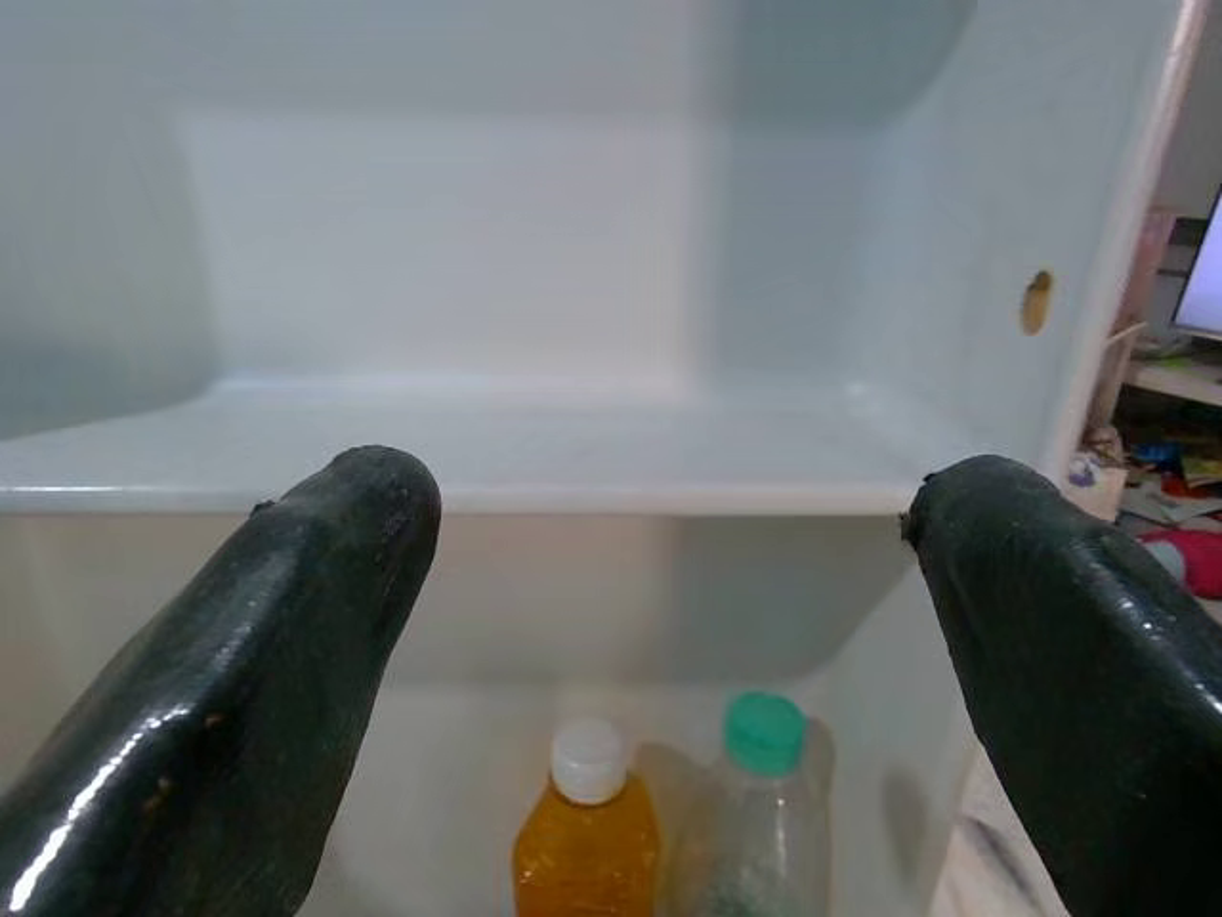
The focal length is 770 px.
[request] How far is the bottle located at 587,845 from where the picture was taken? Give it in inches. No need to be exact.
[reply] approx. 11 in
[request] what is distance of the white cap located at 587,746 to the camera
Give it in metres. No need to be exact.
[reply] approx. 0.29 m
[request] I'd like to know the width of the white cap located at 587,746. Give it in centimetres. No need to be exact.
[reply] approx. 3 cm
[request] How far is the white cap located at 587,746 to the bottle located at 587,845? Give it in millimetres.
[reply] approx. 35 mm
